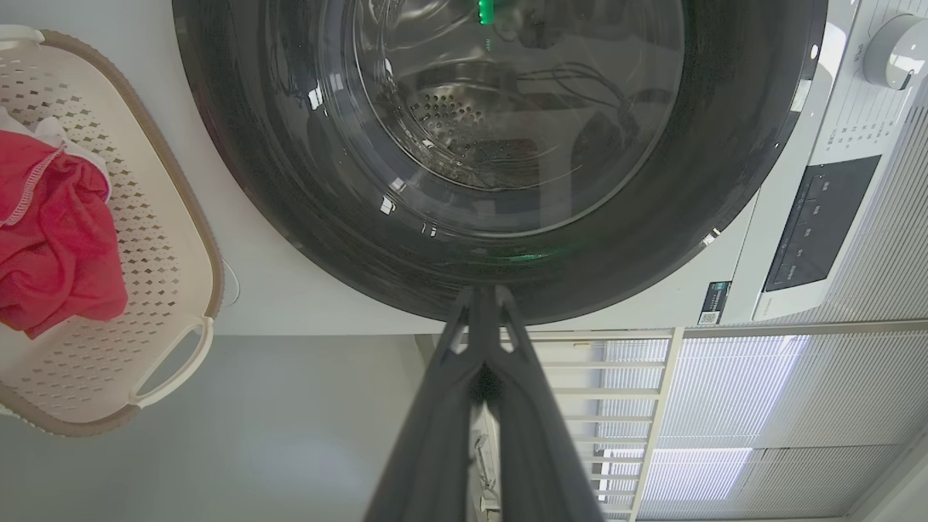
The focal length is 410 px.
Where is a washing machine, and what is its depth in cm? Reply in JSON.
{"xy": [514, 107], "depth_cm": 39.2}
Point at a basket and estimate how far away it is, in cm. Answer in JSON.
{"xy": [60, 380], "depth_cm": 36.4}
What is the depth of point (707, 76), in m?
0.324
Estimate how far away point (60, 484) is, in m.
0.412
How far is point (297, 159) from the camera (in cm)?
37.0
